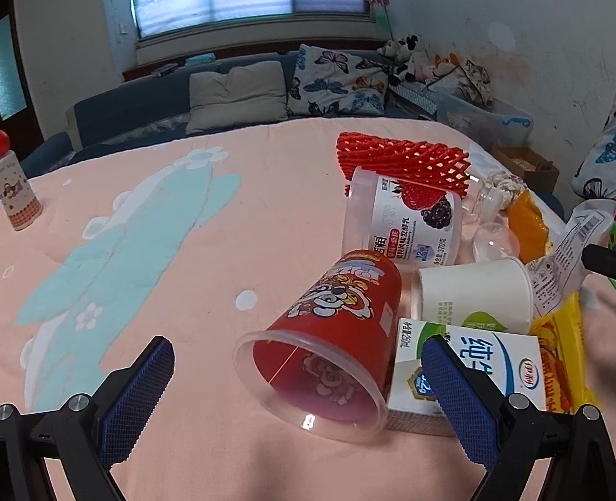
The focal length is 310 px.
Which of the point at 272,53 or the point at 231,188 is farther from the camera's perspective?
the point at 272,53

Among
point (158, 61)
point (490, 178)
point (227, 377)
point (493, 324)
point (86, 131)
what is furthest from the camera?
point (158, 61)

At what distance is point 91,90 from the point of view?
153.6 cm

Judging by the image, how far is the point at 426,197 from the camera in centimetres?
22.4

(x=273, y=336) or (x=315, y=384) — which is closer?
(x=273, y=336)

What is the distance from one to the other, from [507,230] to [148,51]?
2808 millimetres

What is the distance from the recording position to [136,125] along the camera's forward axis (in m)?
1.673

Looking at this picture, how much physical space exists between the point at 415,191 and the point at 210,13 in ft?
9.036

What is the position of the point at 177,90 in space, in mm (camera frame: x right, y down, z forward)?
(-814, -1017, 1611)

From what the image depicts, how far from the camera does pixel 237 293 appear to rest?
268 mm

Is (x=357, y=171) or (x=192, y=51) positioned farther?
(x=192, y=51)

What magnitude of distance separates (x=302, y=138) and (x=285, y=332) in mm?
460

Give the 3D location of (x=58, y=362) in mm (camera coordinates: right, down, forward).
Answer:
(-232, 105, 201)

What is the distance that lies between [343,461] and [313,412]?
40 millimetres

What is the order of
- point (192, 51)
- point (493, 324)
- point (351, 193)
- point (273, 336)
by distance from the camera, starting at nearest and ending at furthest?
point (273, 336), point (493, 324), point (351, 193), point (192, 51)

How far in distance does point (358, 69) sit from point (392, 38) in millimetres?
677

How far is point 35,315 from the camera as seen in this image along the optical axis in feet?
0.788

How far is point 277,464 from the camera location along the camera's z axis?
0.157m

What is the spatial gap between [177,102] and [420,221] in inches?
76.23

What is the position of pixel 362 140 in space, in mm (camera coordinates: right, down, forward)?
(48, -96, 255)

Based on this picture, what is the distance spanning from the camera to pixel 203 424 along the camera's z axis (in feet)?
0.577

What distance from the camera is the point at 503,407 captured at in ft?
0.205

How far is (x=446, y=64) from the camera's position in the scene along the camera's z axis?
136.0cm
